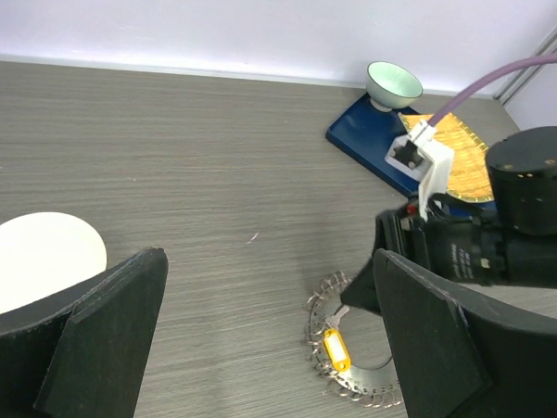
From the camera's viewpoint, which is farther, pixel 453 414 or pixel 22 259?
pixel 22 259

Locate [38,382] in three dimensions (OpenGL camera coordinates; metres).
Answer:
(-0.046, -0.033, -0.069)

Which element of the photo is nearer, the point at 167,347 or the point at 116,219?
the point at 167,347

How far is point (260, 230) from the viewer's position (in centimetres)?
48.6

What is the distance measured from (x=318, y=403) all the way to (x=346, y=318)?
10.5cm

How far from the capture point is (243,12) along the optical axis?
0.598 metres

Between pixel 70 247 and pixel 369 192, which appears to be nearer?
pixel 70 247

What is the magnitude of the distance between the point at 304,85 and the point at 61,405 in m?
0.679

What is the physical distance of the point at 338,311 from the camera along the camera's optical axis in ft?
1.469

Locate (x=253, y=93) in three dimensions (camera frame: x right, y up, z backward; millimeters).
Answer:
(-44, 203, -640)

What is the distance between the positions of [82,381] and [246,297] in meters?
0.350

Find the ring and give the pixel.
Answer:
(356, 377)

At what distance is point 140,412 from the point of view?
33.7cm

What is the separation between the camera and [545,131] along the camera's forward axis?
0.256 metres

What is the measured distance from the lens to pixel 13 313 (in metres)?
0.083

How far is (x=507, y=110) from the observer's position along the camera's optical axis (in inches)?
35.04

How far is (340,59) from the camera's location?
28.37 inches

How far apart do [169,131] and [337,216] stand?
28.0 centimetres
